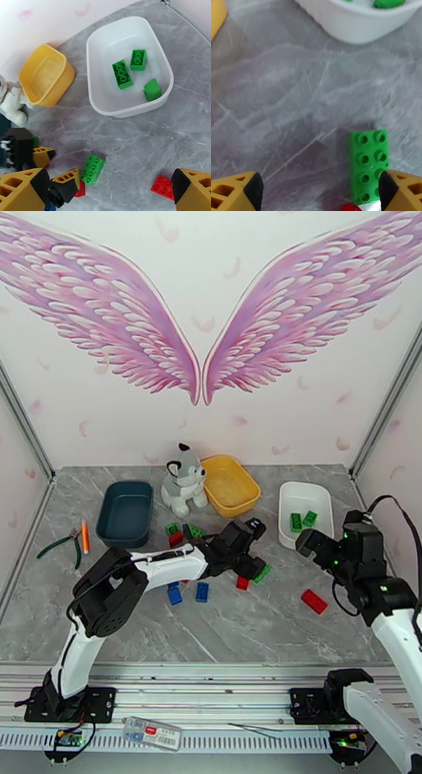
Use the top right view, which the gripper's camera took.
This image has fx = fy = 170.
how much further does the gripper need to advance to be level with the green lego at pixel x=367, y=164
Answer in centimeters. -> ~2.6 cm
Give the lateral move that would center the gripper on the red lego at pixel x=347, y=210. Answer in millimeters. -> 19 mm right
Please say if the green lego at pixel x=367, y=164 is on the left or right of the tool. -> right
